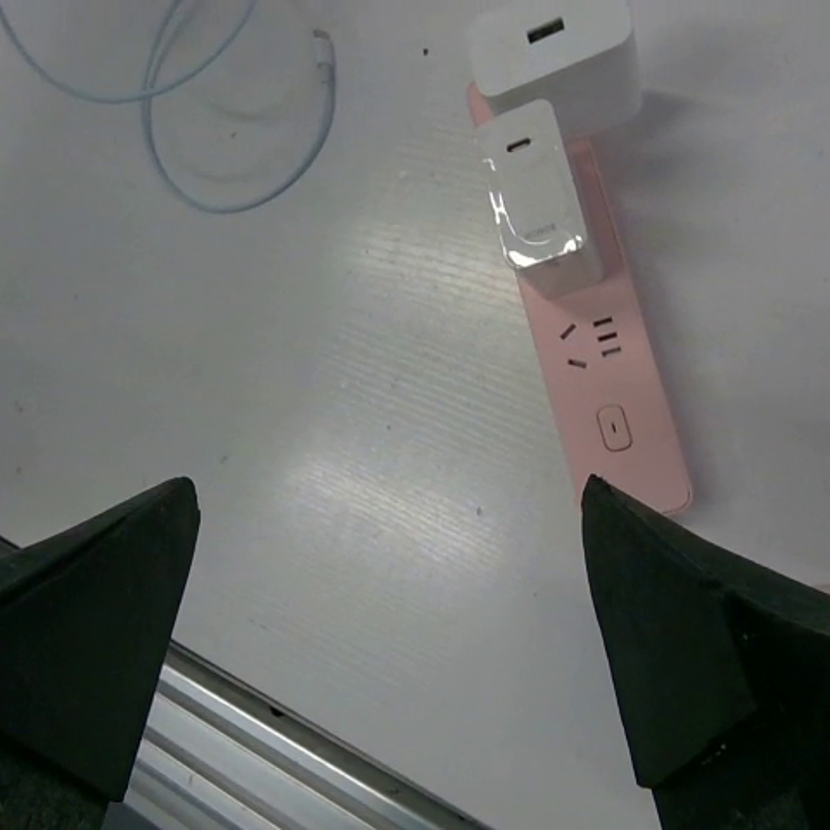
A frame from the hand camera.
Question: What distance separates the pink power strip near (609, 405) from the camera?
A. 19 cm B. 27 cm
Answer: B

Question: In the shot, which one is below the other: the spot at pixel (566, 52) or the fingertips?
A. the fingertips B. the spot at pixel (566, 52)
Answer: A

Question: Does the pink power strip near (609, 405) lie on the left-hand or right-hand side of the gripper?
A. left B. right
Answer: B

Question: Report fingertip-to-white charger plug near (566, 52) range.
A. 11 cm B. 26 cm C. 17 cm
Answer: C

